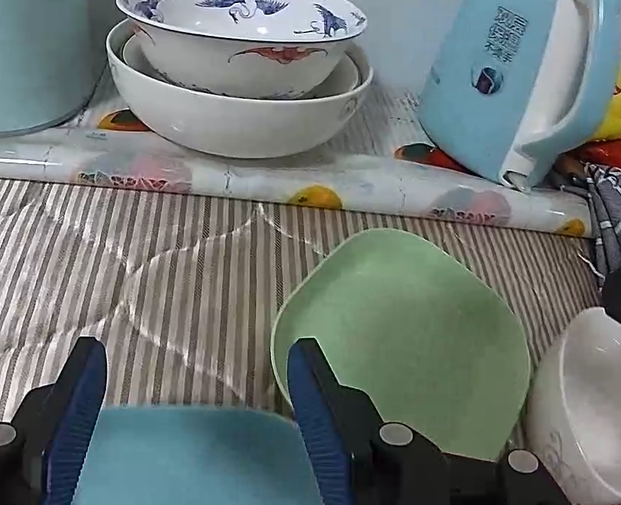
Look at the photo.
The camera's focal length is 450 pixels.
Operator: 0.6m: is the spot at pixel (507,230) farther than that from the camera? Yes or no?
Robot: no
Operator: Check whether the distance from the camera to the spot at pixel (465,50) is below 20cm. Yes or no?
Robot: no
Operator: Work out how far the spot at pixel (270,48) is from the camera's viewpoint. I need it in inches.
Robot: From where the picture was taken, the spot at pixel (270,48) is about 9.2in away.
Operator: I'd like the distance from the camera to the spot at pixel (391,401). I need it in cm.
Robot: The spot at pixel (391,401) is at a depth of 24.2cm.
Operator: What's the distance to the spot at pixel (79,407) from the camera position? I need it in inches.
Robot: The camera is separated from the spot at pixel (79,407) by 3.3in.
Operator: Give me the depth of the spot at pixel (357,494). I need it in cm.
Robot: Along the camera's viewing axis, the spot at pixel (357,494) is 7.4cm out.
